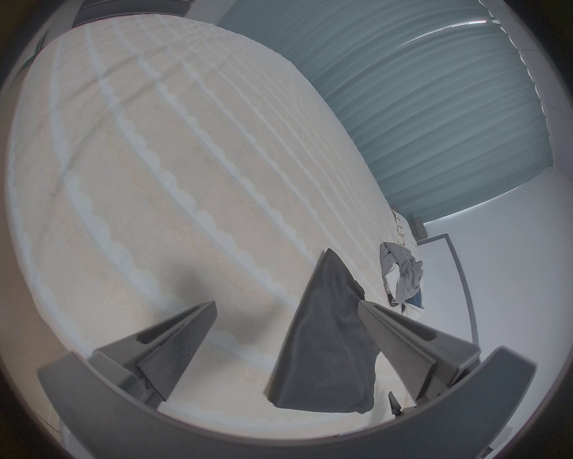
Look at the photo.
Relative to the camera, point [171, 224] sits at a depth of 0.12 m.
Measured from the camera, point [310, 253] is 0.24 m away.
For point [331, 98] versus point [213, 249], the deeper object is point [331, 98].
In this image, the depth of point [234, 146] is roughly 0.20 m.
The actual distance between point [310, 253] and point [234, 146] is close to 0.19 m.
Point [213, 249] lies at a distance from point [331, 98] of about 1.60 m.
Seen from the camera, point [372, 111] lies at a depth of 1.02 m.
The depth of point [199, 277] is 0.12 m.
